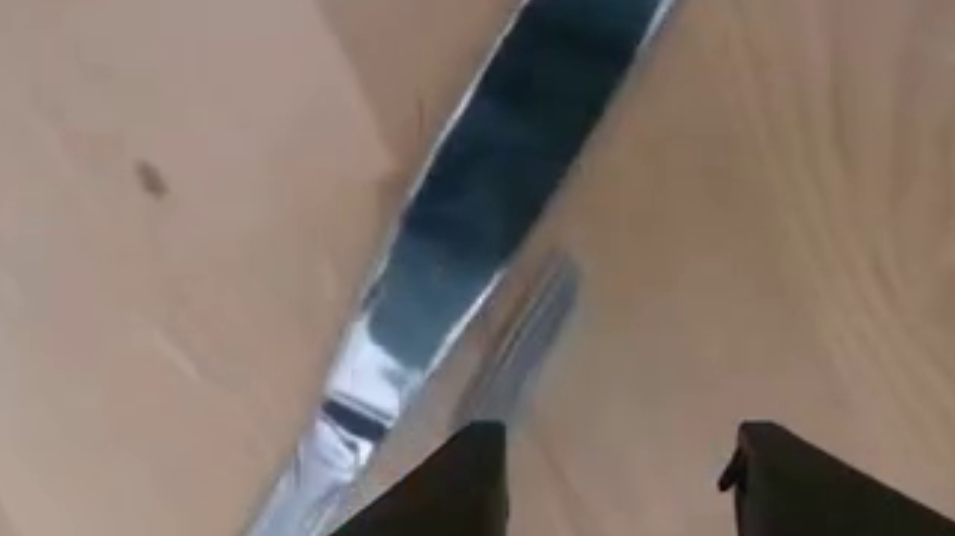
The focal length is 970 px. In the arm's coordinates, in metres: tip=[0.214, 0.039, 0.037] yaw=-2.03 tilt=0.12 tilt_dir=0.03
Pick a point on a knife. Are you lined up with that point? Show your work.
Knife: at (528, 108)
Where the gripper would land: (630, 346)
Gap right in the image ≈ -0.015 m
Gap up in the image ≈ 0.038 m
Image right, in the arm's axes = (cos(yaw), sin(yaw)) = (cos(-2.03), sin(-2.03)) = (-0.443, -0.896)
Image up, in the arm's axes = (-sin(yaw), cos(yaw)) = (0.896, -0.443)
Move = gap right × image right + gap up × image up = -0.015 × (-0.443, -0.896) + 0.038 × (0.896, -0.443) = (0.041, -0.003) m
Goal = tip + move = (0.214, 0.039) + (0.041, -0.003) = (0.255, 0.036) m
Length of the move = √(0.041² + (-0.003)²) = 0.041 m
Lined up (within 0.02 m)? 0.041 ≥ 0.02, so no
